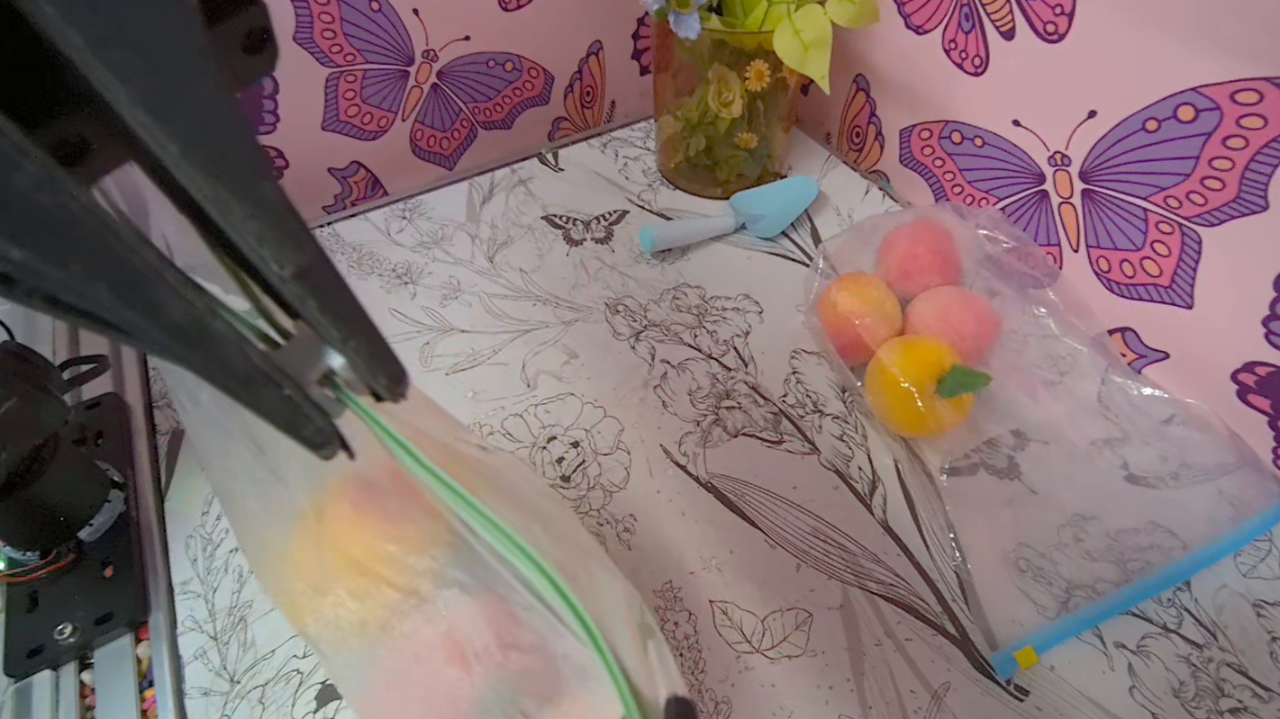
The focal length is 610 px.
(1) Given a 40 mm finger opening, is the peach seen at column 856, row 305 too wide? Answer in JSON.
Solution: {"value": true}
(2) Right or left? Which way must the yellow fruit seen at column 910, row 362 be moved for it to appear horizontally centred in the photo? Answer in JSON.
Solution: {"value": "left"}
